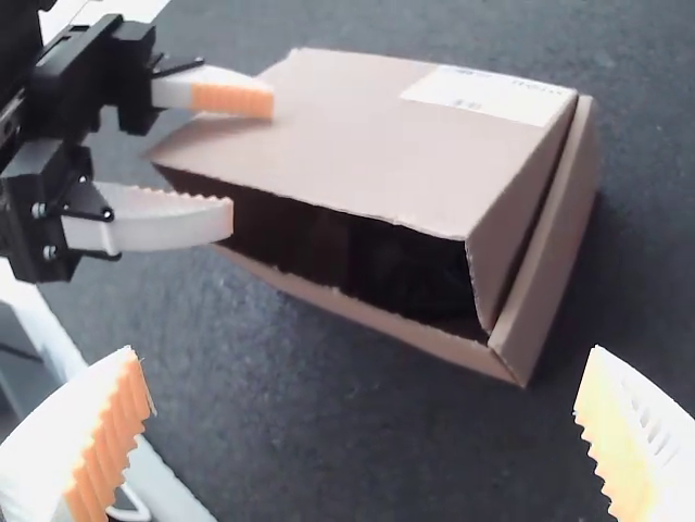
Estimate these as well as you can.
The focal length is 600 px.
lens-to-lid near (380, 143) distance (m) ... 0.235
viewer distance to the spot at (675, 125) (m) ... 0.323
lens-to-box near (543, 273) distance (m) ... 0.253
